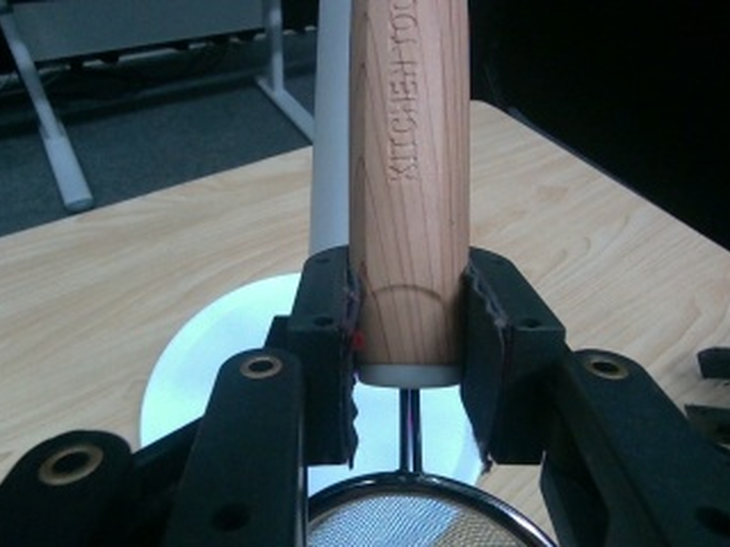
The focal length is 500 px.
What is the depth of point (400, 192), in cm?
9.6
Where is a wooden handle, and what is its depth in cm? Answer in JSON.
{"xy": [409, 33], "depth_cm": 9.7}
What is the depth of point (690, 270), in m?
0.434
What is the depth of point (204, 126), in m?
1.561
